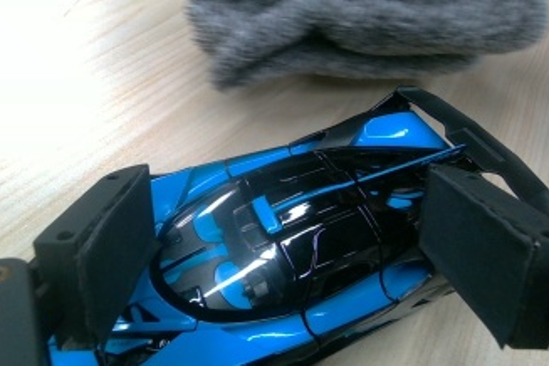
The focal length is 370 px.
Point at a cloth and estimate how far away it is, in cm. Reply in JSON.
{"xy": [366, 20], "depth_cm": 14.5}
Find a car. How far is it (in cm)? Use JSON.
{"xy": [274, 249], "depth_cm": 9.7}
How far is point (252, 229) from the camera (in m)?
0.10
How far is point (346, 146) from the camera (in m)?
0.12
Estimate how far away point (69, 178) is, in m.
0.14
